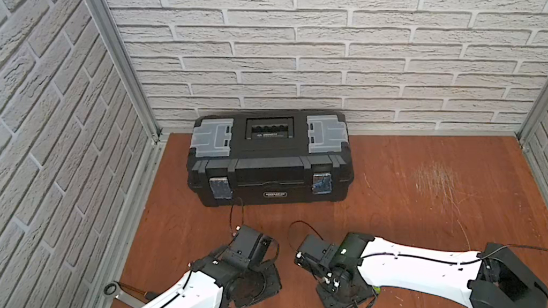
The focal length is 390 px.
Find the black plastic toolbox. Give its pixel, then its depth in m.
(253, 158), 0.934 m
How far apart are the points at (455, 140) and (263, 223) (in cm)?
65.2
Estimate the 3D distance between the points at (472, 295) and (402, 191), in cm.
62.8
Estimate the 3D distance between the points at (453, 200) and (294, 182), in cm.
45.1
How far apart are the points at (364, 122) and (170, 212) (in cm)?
64.0
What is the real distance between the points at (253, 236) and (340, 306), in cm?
22.7
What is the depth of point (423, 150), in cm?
118.8
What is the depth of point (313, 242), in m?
0.70
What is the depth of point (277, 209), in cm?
105.5
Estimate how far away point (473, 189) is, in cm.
109.8
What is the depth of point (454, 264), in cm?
51.6
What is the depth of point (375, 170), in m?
1.14
